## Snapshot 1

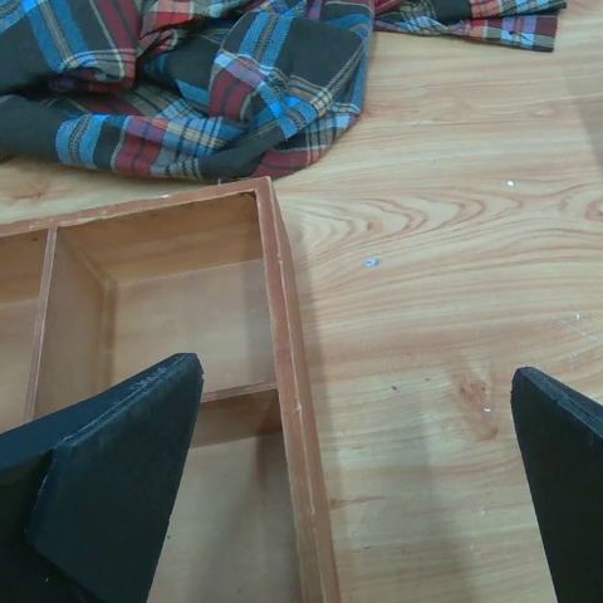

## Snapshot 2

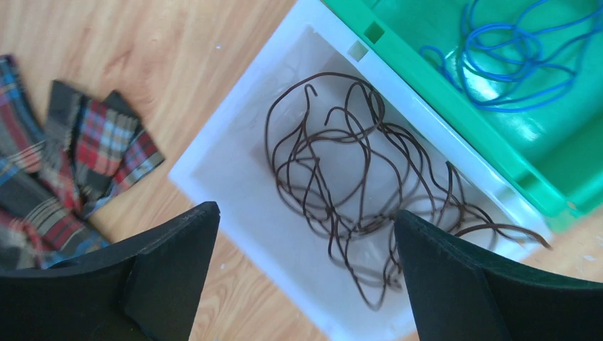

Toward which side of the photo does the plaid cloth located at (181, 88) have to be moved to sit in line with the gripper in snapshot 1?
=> right
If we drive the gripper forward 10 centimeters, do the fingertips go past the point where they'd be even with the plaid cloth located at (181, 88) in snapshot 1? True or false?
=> false
